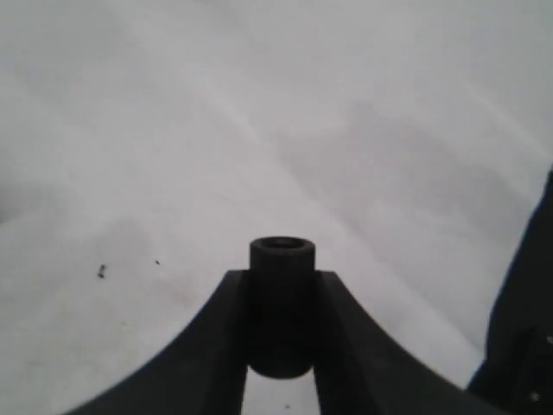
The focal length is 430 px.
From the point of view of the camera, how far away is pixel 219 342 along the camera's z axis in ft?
0.261

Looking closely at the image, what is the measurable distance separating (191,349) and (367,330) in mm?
34

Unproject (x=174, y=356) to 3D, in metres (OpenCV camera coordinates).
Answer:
(-0.018, 0.029, 0.075)

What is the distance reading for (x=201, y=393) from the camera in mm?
63

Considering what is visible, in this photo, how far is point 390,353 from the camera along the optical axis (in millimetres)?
77

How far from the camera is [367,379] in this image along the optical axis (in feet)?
0.223

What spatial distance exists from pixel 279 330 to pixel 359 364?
36mm

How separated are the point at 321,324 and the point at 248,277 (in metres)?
0.023

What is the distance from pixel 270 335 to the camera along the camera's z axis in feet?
0.346

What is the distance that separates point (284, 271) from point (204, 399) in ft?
0.155

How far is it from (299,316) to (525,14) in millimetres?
593

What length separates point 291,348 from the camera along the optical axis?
107 millimetres

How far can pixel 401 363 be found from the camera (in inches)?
2.90

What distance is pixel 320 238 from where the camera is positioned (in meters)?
0.385

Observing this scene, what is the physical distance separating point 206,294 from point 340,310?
0.831 feet

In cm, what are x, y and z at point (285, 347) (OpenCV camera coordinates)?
(0.2, 3.9, 10.7)

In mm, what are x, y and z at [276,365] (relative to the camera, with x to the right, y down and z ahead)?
(0, 44, 107)

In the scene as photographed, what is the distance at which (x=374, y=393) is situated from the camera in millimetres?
63
